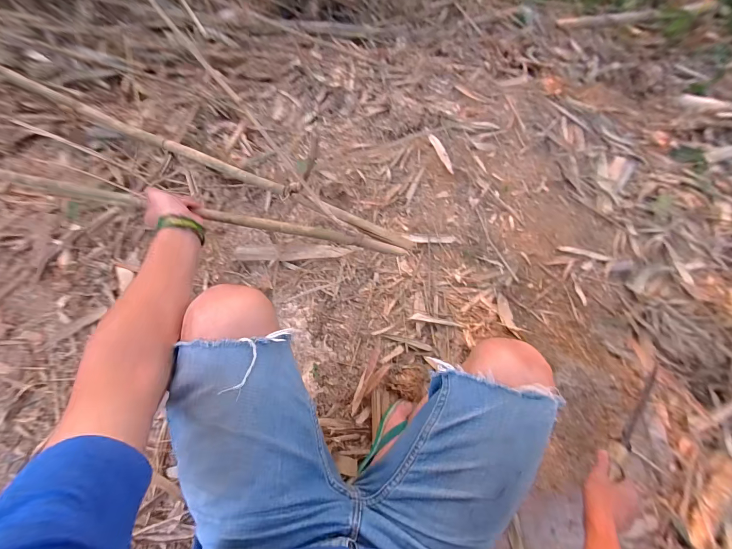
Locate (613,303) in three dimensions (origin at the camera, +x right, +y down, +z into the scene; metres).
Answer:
(0.720, 0.085, 0.942)

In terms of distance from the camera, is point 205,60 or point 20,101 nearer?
point 20,101

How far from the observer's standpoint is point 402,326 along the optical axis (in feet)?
2.64

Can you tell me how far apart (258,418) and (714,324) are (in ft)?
4.03

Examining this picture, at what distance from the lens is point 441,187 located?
0.99m

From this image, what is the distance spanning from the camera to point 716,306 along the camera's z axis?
93.6 centimetres

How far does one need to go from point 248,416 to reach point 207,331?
10.7 cm

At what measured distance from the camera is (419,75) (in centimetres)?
128.4

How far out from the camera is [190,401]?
351mm

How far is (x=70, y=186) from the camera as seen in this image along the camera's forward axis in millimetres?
527

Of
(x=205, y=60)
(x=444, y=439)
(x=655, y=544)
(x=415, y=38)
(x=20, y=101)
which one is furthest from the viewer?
(x=415, y=38)

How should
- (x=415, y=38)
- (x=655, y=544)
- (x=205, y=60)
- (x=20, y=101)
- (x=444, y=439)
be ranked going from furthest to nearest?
(x=415, y=38), (x=205, y=60), (x=20, y=101), (x=655, y=544), (x=444, y=439)

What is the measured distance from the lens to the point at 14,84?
1.00m

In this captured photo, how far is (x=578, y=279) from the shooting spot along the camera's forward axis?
3.066ft

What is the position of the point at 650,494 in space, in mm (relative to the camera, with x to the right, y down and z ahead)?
(589, 456, 672)

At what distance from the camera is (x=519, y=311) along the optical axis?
866mm

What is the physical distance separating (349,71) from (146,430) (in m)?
1.31

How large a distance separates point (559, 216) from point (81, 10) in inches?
89.81

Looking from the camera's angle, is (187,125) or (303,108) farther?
(303,108)

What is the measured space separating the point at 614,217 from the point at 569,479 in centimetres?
88.2

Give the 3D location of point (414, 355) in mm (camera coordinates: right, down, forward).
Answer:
(118, 195, 783)

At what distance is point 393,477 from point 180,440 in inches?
10.60
